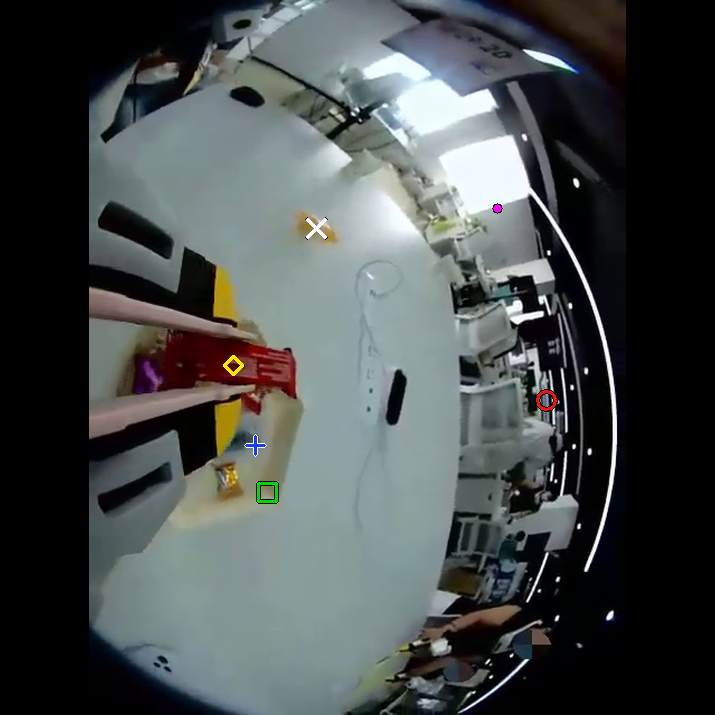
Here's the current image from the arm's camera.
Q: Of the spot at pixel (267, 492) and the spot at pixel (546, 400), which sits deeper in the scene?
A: spot at pixel (546, 400)
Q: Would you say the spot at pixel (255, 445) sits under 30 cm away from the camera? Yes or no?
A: Yes
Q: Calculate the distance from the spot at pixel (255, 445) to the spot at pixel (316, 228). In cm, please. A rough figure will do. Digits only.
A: 34
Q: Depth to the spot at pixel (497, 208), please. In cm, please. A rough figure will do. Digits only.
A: 357
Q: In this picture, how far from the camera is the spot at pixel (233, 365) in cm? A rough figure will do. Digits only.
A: 13
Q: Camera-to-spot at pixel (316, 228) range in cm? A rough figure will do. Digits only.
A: 36
